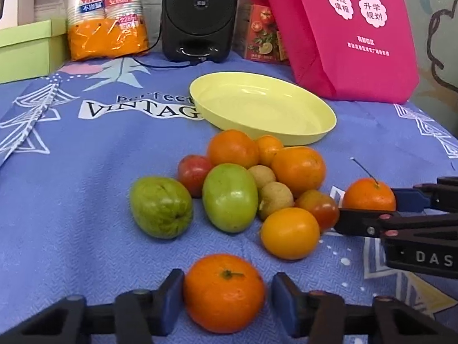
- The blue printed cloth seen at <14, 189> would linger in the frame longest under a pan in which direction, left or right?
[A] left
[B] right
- [A] left
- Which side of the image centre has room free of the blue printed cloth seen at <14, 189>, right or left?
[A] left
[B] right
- [B] right
